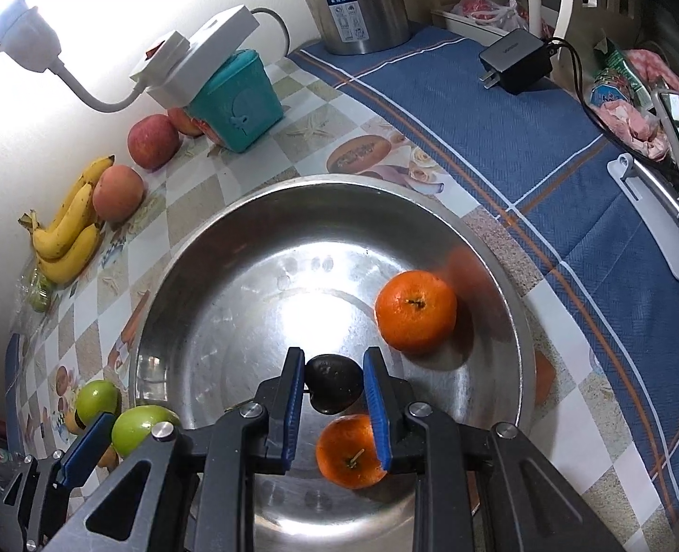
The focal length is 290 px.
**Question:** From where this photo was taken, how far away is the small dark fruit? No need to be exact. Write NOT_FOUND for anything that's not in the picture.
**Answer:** Roughly 121 mm

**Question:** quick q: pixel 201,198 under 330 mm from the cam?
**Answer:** Yes

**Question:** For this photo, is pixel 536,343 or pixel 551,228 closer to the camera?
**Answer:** Pixel 536,343

